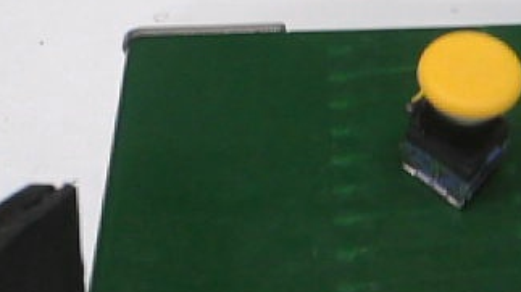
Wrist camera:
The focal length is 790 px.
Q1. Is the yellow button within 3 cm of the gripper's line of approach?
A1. no

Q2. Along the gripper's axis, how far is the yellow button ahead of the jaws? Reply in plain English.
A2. Counting only the direction the gripper points, the yellow button is ahead of the jaw tips by 18.0 cm.

